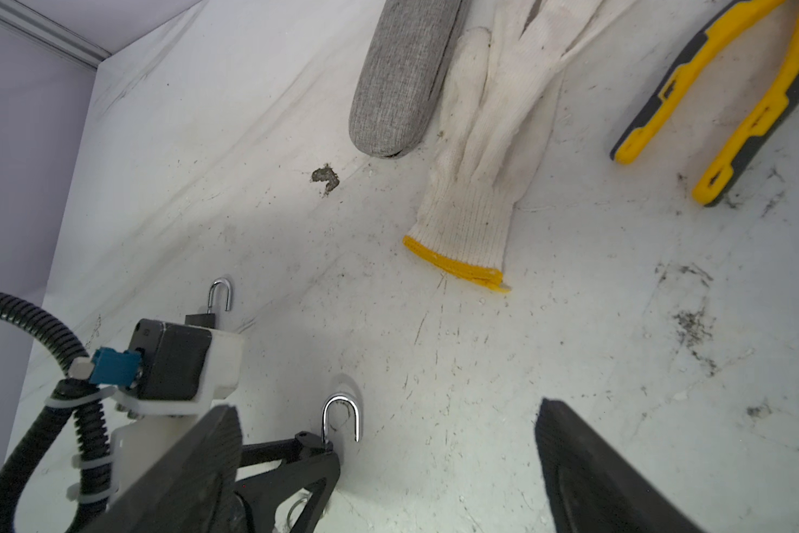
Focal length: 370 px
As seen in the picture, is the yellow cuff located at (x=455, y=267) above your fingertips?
yes
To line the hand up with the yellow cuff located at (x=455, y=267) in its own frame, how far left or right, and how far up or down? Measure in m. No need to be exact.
right: 0.05; down: 0.04
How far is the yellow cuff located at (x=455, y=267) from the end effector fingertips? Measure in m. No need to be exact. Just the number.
0.14
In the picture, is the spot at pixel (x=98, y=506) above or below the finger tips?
below
